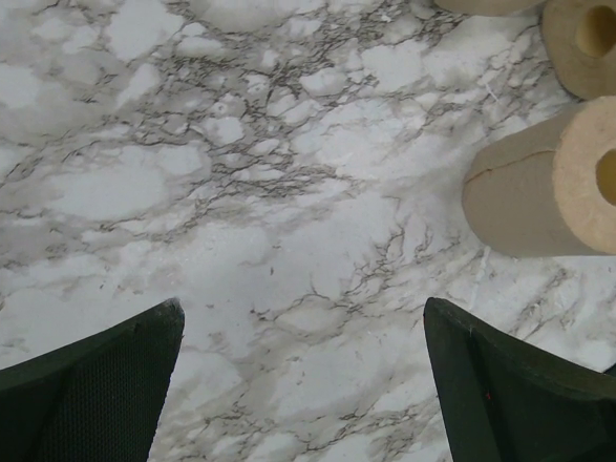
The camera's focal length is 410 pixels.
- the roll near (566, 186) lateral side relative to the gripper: Right.
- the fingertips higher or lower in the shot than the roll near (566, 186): Lower.
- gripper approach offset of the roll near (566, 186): 0.131m.
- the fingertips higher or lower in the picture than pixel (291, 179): Lower.
